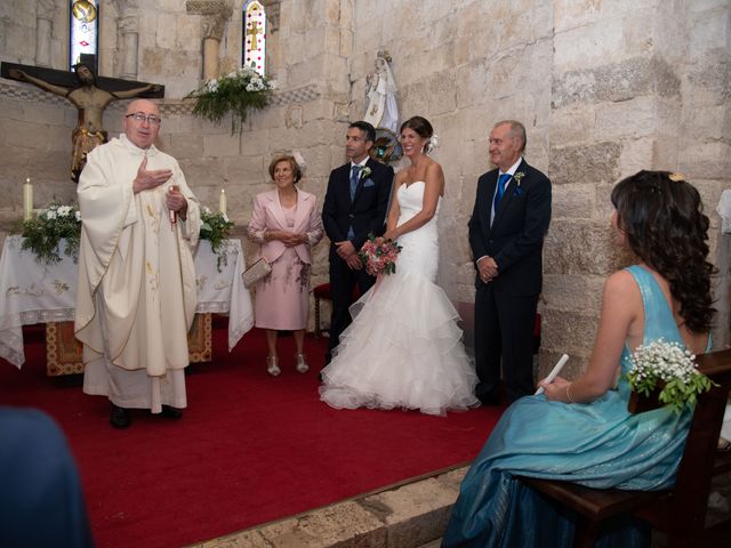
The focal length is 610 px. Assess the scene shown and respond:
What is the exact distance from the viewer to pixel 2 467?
58 cm

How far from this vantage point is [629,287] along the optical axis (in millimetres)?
1989

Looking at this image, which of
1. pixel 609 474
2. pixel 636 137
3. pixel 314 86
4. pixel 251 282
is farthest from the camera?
pixel 314 86

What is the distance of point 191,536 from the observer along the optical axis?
7.73 feet

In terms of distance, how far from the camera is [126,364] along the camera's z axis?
11.5 ft

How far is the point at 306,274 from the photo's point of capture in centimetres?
505

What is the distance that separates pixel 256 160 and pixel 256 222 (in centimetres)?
315

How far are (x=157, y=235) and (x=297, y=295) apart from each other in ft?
5.01

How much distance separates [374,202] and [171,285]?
1893 mm

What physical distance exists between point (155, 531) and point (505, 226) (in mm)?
2773

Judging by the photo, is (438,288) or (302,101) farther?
(302,101)

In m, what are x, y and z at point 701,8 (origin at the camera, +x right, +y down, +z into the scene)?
(2.10, -1.66, 3.82)

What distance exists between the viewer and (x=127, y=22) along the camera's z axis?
332 inches

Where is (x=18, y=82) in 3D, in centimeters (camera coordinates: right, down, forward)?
(-434, -240, 766)

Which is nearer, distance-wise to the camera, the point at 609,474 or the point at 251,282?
the point at 609,474

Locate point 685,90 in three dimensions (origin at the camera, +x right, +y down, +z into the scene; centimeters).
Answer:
(201, -115, 384)

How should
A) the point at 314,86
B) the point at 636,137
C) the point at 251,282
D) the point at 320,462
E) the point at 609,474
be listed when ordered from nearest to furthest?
the point at 609,474, the point at 320,462, the point at 636,137, the point at 251,282, the point at 314,86

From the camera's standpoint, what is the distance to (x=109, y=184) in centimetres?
356

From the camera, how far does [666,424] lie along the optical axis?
2.02 m

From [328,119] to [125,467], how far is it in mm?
4990

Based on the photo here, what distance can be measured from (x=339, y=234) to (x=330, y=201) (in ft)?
1.05

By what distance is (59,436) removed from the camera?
636mm

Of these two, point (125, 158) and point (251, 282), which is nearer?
point (125, 158)
